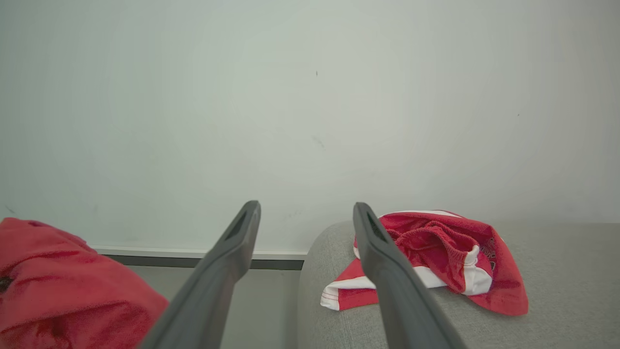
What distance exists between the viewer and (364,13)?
0.498 meters

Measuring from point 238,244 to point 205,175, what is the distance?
0.614 meters

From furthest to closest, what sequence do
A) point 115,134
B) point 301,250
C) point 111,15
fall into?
point 301,250
point 115,134
point 111,15

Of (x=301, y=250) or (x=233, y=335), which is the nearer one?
(x=233, y=335)

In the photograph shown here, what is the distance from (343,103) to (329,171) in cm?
17.8

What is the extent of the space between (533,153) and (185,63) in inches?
37.19

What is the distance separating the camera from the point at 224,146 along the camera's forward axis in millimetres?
607

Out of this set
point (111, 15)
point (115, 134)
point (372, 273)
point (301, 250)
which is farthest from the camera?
point (301, 250)

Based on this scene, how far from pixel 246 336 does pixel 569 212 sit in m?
1.076

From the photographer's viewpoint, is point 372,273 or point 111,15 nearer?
point 372,273

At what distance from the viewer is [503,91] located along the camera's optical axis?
57.2cm

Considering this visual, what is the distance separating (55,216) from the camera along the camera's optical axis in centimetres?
66.5

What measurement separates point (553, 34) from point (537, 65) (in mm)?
74

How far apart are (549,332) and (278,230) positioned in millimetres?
607

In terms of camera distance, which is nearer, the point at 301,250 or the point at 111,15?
the point at 111,15

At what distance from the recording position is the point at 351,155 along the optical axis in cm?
63.3

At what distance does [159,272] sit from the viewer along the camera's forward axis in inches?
28.90

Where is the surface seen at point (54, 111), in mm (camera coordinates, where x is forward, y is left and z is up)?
(546, 620, 203)

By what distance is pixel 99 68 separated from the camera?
516 mm

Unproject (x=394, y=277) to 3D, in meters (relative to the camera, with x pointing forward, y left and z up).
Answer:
(0.071, -0.026, -0.025)

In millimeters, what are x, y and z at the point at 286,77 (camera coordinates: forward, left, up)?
(546, 52, 271)

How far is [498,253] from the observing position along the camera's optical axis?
250 mm

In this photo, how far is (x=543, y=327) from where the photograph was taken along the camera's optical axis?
22.9 centimetres
